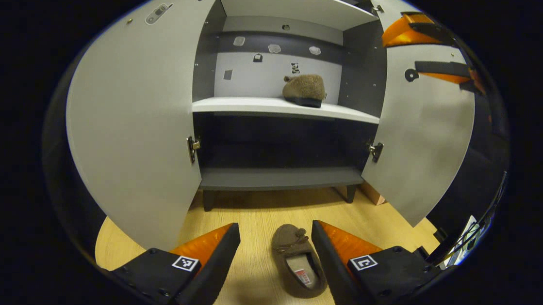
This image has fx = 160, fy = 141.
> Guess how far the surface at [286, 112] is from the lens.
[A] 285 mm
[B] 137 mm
A
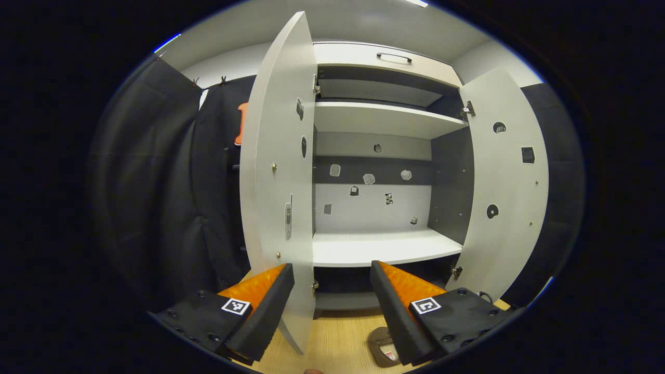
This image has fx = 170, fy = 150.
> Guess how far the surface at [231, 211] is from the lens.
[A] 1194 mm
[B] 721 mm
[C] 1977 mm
B
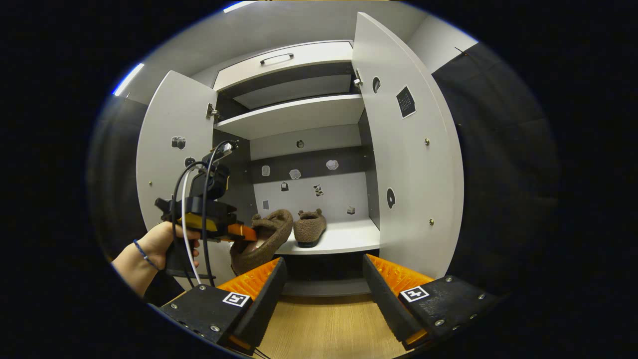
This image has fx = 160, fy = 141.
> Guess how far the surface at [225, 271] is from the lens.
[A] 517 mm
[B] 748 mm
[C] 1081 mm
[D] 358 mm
D
